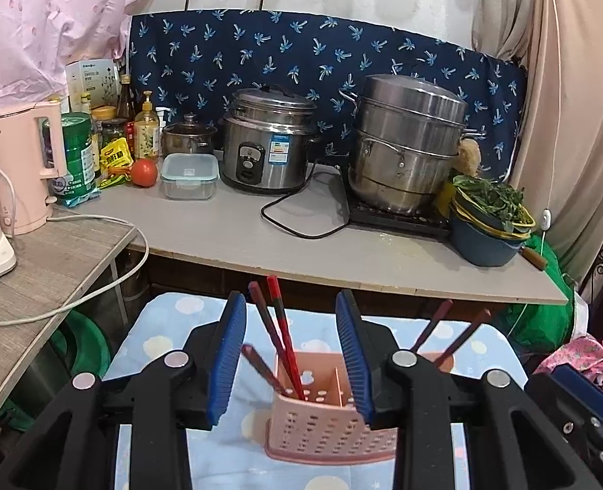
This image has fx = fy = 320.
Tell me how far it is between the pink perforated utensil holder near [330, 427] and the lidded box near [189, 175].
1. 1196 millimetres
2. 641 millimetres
2
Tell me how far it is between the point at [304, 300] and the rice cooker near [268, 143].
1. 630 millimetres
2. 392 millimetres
2
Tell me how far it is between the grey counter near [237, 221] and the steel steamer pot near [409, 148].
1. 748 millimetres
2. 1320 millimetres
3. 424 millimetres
3
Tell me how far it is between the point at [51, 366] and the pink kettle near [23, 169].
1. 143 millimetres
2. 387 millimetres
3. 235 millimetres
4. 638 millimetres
2
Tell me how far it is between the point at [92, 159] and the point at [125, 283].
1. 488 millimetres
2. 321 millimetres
2
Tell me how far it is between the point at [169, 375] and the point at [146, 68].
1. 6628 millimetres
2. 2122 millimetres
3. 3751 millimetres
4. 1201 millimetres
4
